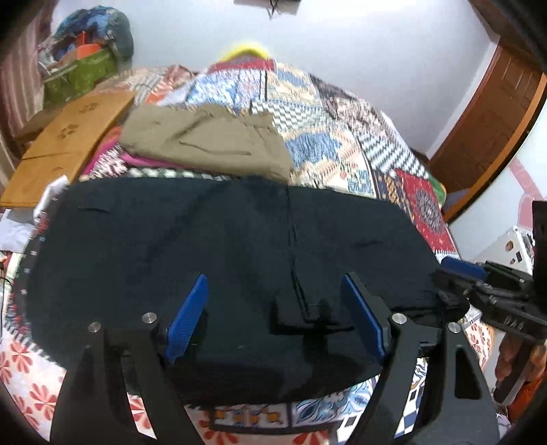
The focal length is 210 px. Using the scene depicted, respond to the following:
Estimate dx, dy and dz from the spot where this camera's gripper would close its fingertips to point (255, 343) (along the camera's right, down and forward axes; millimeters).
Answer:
(-14, 55, 7)

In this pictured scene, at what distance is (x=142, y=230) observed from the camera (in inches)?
6.26

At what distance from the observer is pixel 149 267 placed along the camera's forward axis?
14.9 cm

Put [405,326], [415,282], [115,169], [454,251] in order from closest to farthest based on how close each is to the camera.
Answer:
1. [405,326]
2. [415,282]
3. [115,169]
4. [454,251]

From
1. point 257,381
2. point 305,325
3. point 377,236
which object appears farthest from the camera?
point 377,236

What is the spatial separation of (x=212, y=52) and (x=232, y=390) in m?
1.63

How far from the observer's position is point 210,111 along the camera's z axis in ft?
1.18

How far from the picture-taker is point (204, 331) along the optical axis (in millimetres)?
137

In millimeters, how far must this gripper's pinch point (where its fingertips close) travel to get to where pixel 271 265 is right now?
50

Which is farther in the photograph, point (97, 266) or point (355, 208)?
point (355, 208)

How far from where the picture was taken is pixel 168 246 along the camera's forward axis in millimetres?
165

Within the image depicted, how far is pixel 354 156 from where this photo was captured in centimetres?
36.6

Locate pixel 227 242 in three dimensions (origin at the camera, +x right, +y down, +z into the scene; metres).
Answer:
(-0.043, 0.018, 0.185)

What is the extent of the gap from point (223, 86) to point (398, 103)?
172.0cm

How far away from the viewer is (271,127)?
381mm

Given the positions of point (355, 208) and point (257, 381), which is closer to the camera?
point (257, 381)

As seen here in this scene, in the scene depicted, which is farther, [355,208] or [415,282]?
[355,208]

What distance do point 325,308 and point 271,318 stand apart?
0.142ft

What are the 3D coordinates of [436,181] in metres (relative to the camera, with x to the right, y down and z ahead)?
(0.465, -0.117, 0.468)

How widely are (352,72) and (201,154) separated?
158.0 cm

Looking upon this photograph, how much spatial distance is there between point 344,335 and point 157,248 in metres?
0.17

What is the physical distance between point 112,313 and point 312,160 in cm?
33.3

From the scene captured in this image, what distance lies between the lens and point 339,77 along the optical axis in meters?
1.29

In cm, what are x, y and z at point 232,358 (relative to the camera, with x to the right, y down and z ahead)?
(-3.0, 9.7, 12.5)

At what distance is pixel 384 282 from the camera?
18.6cm

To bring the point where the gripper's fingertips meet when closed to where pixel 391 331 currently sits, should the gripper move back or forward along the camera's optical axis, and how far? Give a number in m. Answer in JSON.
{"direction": "back", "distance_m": 0.065}

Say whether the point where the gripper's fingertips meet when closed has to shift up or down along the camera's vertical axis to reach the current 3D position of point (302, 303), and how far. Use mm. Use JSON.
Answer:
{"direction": "down", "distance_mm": 30}
